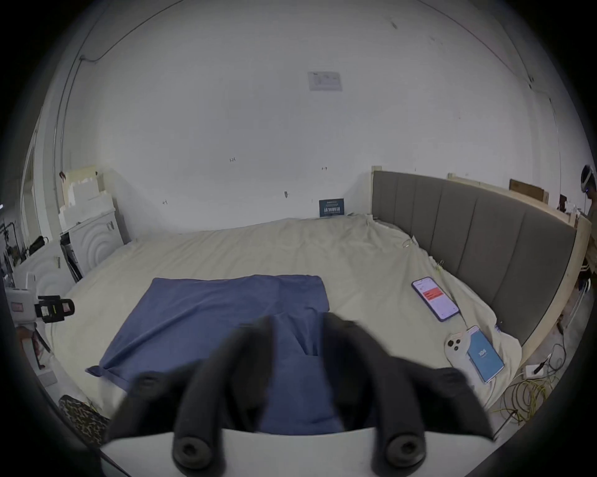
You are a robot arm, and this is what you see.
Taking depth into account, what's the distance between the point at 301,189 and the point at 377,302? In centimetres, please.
92.1 centimetres
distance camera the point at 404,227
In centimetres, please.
72.9 centimetres
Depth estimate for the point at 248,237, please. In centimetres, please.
94.5 centimetres
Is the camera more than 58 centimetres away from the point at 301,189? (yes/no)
yes
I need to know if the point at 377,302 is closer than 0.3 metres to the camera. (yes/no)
no
